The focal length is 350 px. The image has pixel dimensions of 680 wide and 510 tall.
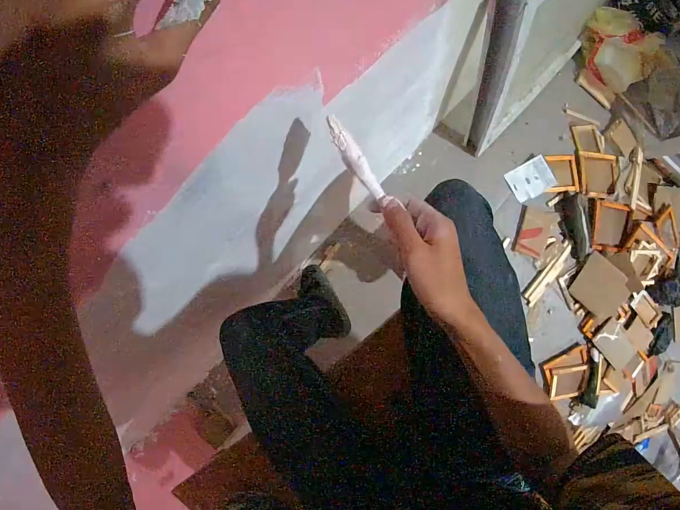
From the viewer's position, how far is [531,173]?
1.18 metres

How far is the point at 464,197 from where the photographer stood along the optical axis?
0.48 metres

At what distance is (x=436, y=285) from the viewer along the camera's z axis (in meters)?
0.28

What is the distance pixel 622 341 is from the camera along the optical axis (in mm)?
1096

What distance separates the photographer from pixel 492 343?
293 millimetres

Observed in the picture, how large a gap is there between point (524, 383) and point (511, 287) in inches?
7.18

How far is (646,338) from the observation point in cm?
108.3

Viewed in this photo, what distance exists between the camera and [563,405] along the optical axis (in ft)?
3.96

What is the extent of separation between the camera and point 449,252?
0.958 feet

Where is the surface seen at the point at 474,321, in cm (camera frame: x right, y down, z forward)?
(12.0, 5.8, 29.0)

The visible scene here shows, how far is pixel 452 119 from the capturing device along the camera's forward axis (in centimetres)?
110.0

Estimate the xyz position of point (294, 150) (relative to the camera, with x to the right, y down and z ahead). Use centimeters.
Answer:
(-5.6, -13.0, 41.6)

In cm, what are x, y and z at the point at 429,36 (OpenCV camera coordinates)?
(13.2, -32.2, 42.5)
